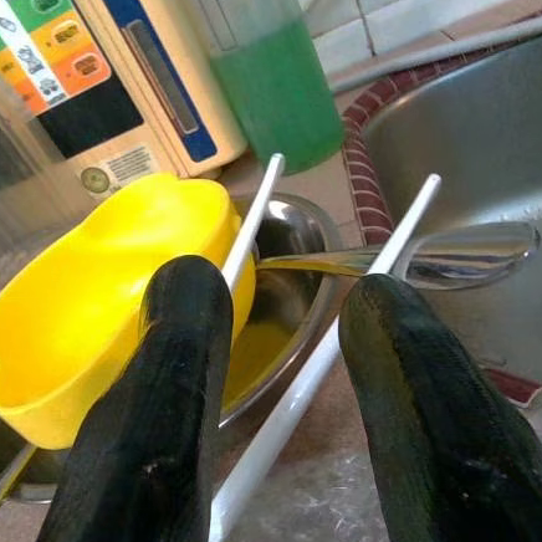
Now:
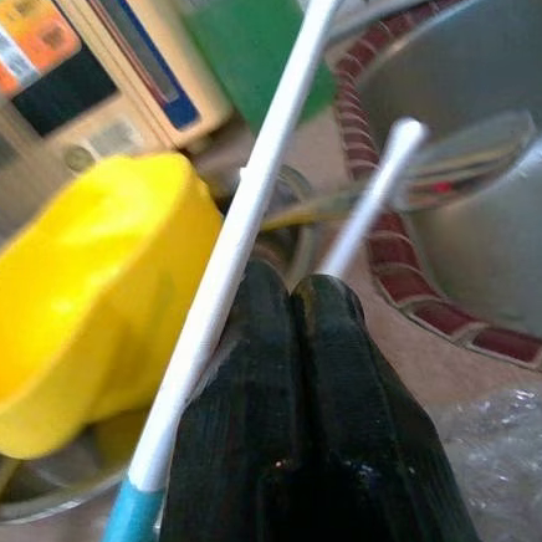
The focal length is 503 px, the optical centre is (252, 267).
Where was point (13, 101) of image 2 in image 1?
[40, 120]
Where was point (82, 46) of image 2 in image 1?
[113, 76]
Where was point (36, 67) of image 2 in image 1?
[65, 91]
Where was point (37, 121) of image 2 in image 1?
[61, 141]
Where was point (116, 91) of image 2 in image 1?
[139, 120]
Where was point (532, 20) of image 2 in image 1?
[525, 89]
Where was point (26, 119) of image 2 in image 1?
[51, 138]
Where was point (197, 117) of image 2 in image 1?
[213, 150]
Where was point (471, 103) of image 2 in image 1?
[466, 158]
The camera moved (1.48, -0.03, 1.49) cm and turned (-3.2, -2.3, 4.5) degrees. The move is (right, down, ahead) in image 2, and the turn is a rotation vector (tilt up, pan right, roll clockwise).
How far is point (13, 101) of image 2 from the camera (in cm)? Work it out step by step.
In image 1: (40, 120)
Lens distortion: small
Corrected for the turn = (40, 120) rotated by (3.2, 2.3, -4.5) degrees = (48, 108)
Shift in x = 48 - 13 = 35 px
Pixels from centre = 48 - 252 = -204 px
Depth = (focal length * move right - pixels from centre * move ahead) / shift = (503 * 1.48 - (-204) * 1.49) / 35 = (744.44 - (-303.96)) / 35 = 1048.4 / 35 = 30.0 cm
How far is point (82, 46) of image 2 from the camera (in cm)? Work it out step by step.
In image 1: (113, 76)
Lens distortion: small
Corrected for the turn = (113, 76) rotated by (3.2, 2.3, -4.5) degrees = (116, 56)
Shift in x = 116 - 82 = 34 px
Pixels from centre = 116 - 252 = -136 px
Depth = (focal length * move right - pixels from centre * move ahead) / shift = (503 * 1.48 - (-136) * 1.49) / 34 = (744.44 - (-202.64)) / 34 = 947.08 / 34 = 27.9 cm
